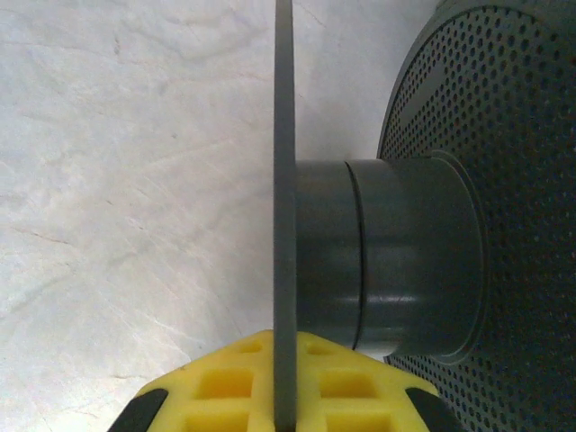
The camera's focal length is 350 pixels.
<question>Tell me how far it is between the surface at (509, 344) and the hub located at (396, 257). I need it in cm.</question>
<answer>About 3.9cm.</answer>
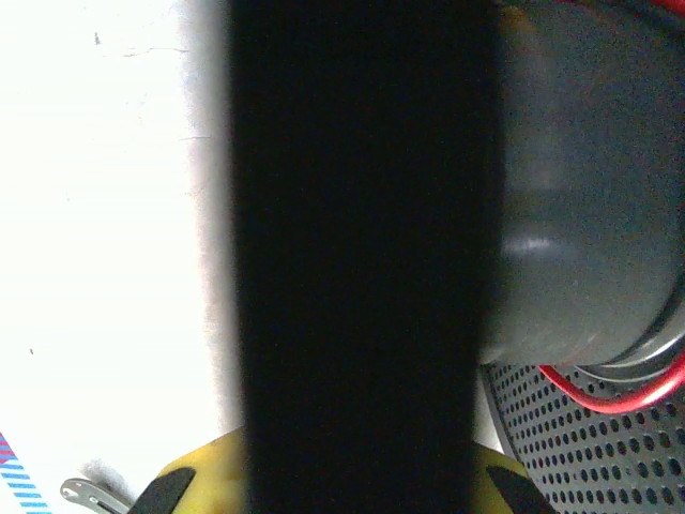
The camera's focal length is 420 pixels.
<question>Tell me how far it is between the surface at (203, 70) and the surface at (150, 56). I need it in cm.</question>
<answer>About 4.0cm.</answer>
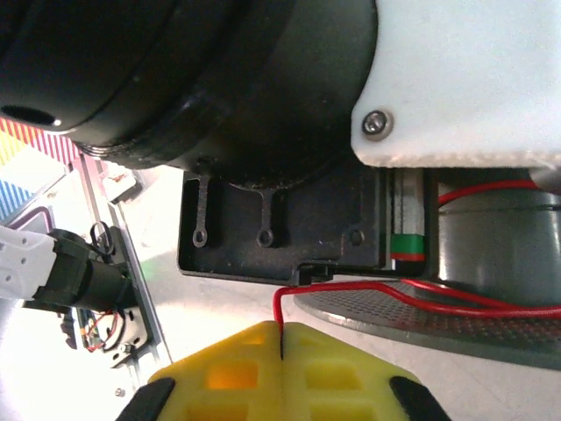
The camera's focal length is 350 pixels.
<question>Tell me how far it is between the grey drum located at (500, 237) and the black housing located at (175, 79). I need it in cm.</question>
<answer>About 34.6cm.</answer>
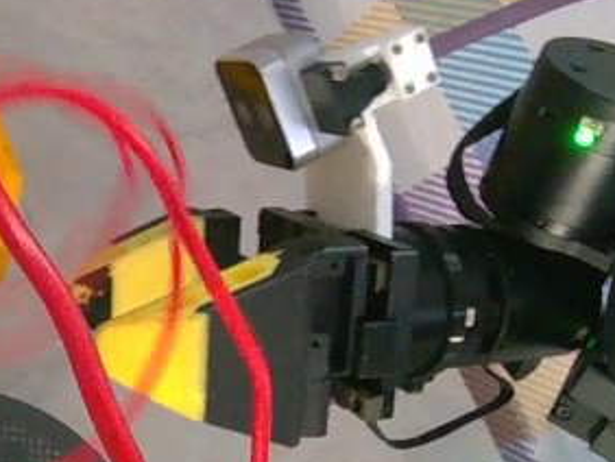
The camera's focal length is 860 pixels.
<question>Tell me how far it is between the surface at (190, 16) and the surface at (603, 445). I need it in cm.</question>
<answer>About 55.7cm.</answer>
